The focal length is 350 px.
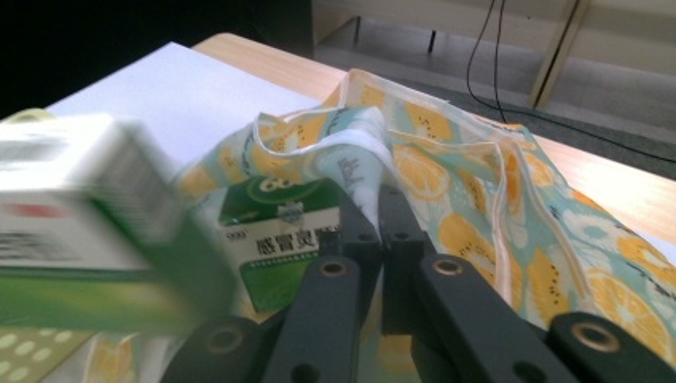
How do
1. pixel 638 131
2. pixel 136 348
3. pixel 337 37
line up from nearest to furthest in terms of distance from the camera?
pixel 136 348 < pixel 638 131 < pixel 337 37

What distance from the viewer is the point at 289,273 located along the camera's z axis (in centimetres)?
21.3

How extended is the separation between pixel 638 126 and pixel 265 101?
5.026 feet

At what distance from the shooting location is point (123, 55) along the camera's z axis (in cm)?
99.8

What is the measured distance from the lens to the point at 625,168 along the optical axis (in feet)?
1.175

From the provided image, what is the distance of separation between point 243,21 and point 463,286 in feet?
4.861

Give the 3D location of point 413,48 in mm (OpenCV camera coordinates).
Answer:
(408, -757, 1818)

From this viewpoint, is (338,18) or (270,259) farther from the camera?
(338,18)

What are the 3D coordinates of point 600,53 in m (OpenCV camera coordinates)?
(0.905, -0.476, 1.177)

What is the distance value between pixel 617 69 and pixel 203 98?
6.119 ft

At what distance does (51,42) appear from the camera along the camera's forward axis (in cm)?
84.3

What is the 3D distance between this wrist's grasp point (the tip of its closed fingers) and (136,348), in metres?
0.208

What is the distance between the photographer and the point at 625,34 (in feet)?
3.619

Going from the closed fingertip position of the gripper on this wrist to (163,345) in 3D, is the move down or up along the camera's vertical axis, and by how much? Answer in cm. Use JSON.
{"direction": "down", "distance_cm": 9.4}

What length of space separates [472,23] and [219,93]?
1224 mm

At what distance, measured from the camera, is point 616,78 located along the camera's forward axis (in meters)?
1.514

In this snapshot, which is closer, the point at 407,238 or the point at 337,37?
the point at 407,238

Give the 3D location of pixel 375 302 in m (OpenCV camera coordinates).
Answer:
(0.009, 0.026, 0.082)

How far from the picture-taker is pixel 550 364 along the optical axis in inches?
1.88

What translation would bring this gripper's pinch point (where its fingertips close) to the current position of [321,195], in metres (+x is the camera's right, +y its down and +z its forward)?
(-0.017, -0.006, 0.079)

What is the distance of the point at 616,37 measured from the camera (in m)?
1.122

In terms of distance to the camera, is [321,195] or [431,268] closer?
[431,268]

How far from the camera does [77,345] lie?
0.255 m

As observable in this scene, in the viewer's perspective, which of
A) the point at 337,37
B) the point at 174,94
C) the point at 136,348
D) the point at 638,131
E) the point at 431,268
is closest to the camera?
the point at 431,268

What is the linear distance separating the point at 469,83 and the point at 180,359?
5.671 ft

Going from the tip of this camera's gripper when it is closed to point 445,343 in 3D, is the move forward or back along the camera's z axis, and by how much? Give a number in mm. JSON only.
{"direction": "back", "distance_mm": 55}
